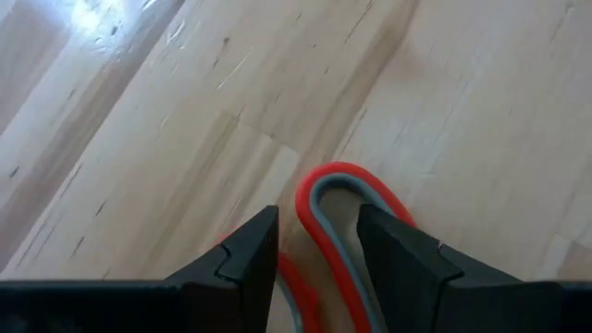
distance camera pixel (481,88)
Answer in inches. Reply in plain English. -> Judging by eye, pixel (481,88) is 4 inches from the camera.
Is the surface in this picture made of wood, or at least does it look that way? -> Yes, it looks like wood.
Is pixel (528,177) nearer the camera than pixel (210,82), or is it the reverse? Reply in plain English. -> Of pixel (210,82) and pixel (528,177), the one nearer the lens is pixel (528,177).
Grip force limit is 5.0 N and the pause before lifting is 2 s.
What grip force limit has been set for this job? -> 5.0 N
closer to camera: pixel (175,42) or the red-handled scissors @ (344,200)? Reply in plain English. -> In the comparison between pixel (175,42) and the red-handled scissors @ (344,200), the closer to the camera is the red-handled scissors @ (344,200).
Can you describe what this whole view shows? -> Two black gripper fingers reach in from the bottom edge over a light wooden surface with visible grain. Near them is a looped red and grey item that looks like scissor handles. A bright patch of light reflects off the wood at the top left.
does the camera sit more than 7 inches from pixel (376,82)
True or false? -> False.
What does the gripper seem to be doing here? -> Reaching to grasp the looped item
